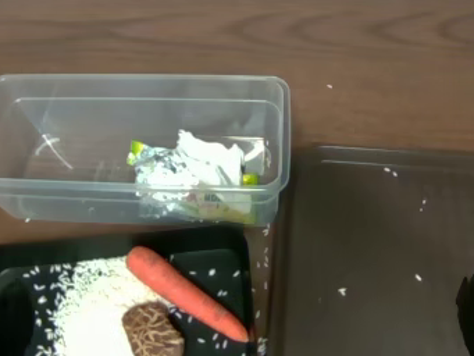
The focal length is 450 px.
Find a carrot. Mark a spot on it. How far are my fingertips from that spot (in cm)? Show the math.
Where the fingertips would meet: at (242, 299), depth ~ 9.5 cm
Carrot: at (149, 266), depth ~ 42.3 cm
Forward = object depth - fingertip depth = 42.3 - 9.5 = 32.8 cm
Right of the fingertips ~ -9.0 cm
Down from the fingertips ~ 8.5 cm
Total distance = sqrt(forward**2 + right**2 + down**2) = sqrt(32.8**2 + (-9.0)**2 + 8.5**2) = 35.1 cm
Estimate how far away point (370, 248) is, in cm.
45.0
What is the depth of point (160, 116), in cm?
51.2
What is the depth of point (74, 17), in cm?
68.2
